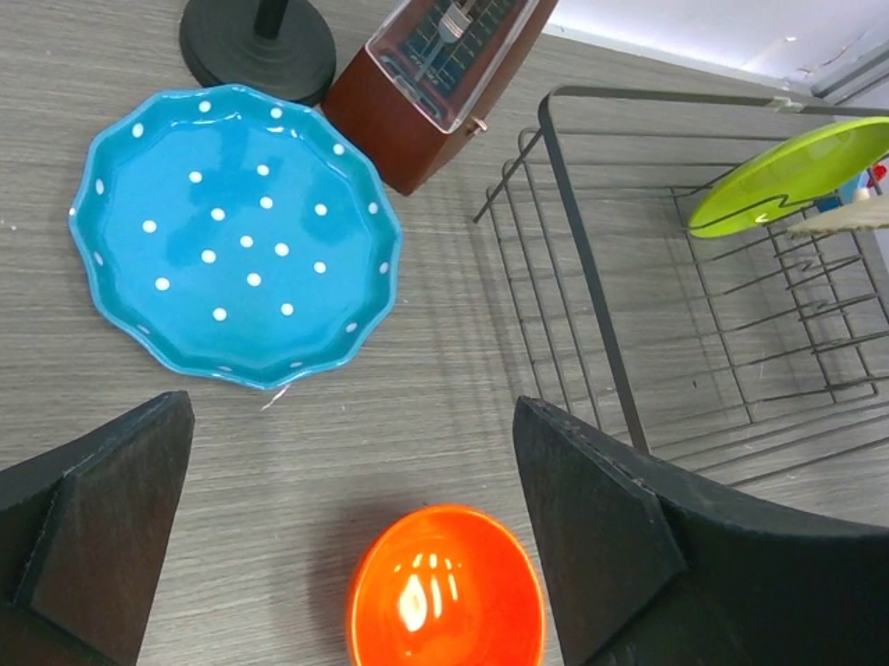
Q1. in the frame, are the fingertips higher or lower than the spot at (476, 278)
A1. lower

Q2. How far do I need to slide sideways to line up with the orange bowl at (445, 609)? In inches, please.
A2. 2.0 inches to the right

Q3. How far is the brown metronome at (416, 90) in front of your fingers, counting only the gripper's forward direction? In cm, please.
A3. 28.1 centimetres

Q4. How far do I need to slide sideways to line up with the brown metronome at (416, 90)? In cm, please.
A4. 3.9 centimetres to the right

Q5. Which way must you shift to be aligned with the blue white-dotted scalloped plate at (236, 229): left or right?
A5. left

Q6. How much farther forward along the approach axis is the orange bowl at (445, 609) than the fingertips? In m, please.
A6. 0.014 metres

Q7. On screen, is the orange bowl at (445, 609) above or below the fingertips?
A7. below

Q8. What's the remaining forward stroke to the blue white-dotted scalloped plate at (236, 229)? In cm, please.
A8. 20.8 centimetres

